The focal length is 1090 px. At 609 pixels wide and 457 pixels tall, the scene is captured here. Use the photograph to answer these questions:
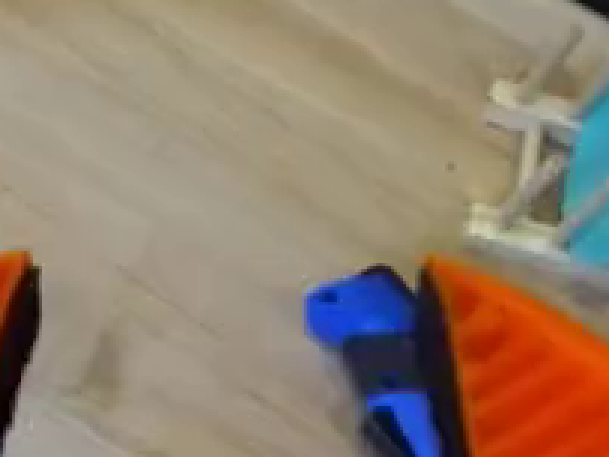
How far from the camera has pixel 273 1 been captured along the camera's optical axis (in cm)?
53.8

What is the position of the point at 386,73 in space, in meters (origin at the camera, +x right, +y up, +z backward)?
(0.038, 0.074, -0.532)

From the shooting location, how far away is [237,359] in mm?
455

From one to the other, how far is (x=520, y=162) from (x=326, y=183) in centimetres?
9.1

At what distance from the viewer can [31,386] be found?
43.2 cm

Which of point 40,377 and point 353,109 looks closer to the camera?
point 40,377

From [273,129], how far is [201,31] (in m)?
0.06

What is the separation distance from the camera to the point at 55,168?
477 millimetres

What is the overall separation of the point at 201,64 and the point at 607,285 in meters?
0.21

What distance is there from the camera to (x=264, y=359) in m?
0.46

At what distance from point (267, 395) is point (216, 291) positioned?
0.166 ft

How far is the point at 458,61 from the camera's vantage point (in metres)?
0.54

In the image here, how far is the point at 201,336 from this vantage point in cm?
45.7

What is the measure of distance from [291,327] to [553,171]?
14.3 centimetres

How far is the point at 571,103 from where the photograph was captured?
1.706 ft

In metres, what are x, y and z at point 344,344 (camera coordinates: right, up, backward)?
(0.015, -0.047, -0.437)

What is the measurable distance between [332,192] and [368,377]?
10.3 centimetres

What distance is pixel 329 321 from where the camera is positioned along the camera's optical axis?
1.435 feet

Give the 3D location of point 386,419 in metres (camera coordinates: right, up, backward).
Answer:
(0.031, -0.074, -0.425)
